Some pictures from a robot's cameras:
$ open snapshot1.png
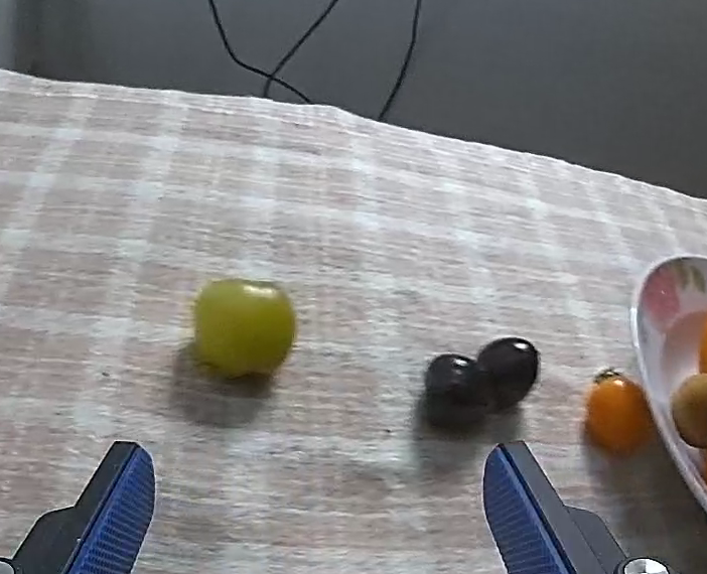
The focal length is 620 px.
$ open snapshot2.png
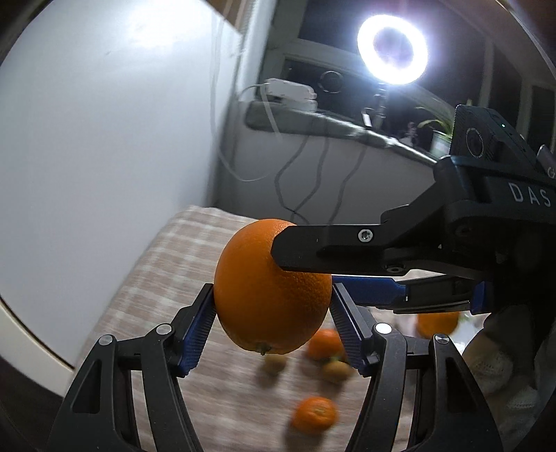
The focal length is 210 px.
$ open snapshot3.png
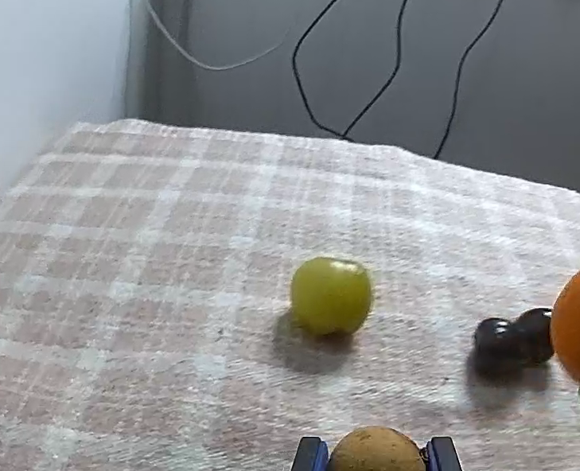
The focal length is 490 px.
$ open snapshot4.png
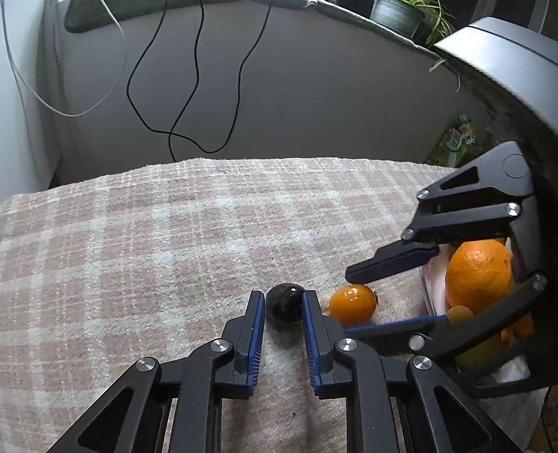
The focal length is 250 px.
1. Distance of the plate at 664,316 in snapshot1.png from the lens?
Roughly 0.243 m.
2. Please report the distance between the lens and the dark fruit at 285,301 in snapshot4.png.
It's 0.117 m away.
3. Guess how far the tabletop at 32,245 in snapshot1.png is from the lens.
Depth: 0.212 m.
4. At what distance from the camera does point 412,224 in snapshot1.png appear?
About 0.281 m.
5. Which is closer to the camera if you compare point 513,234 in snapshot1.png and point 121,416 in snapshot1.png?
Point 121,416 in snapshot1.png is closer to the camera.
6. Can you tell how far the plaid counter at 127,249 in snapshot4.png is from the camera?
Roughly 0.134 m from the viewpoint.
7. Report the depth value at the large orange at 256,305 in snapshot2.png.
Depth: 0.091 m.
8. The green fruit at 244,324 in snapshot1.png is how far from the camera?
Close to 0.188 m.
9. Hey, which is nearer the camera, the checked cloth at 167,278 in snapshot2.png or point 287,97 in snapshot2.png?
That would be the checked cloth at 167,278 in snapshot2.png.
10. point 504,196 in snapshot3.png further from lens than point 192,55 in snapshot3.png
No.
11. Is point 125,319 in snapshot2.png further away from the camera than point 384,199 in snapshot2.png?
No.
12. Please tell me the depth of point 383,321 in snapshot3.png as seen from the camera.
0.207 m.
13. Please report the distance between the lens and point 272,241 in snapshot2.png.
0.103 m, roughly.
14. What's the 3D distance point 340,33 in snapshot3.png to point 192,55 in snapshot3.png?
It's about 0.184 m.
